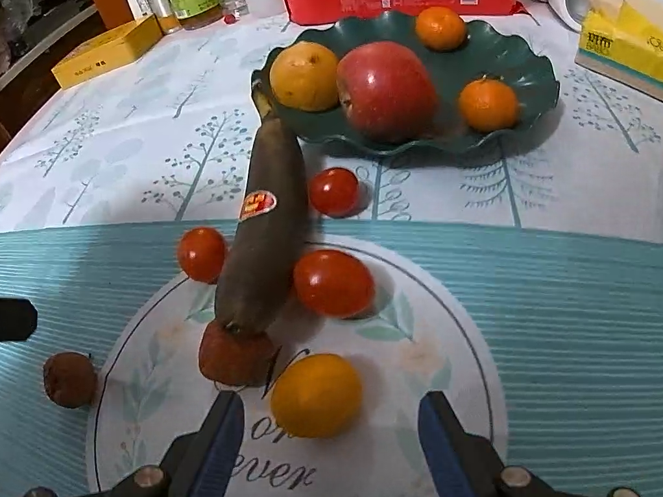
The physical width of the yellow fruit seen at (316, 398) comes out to 34 millimetres.
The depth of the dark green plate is 285 millimetres.
